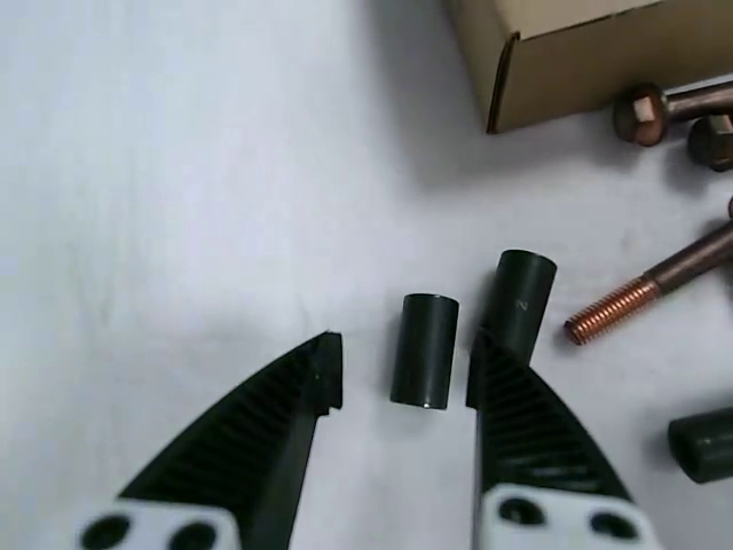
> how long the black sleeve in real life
about 33 millimetres
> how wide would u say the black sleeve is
about 16 millimetres
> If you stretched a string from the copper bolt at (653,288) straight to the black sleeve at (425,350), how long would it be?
about 71 millimetres
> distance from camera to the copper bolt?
about 157 millimetres
